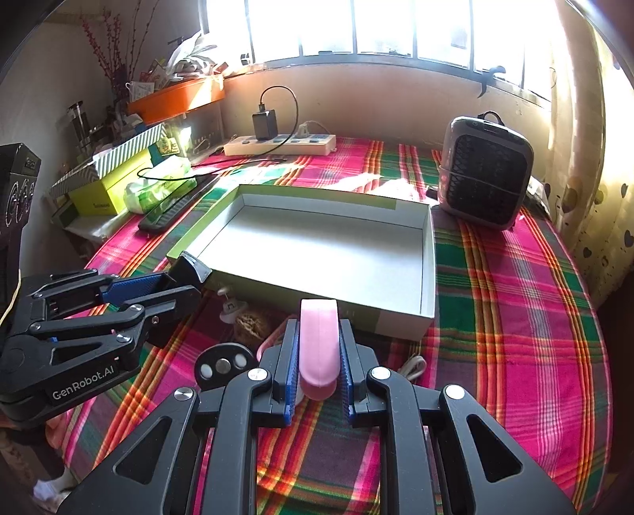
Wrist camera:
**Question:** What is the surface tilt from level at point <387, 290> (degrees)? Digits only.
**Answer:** 2

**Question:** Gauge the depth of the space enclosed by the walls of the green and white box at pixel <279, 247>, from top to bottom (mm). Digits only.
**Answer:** 35

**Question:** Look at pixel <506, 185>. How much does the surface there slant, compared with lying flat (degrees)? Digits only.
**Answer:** 81

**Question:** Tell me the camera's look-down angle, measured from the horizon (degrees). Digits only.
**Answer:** 44

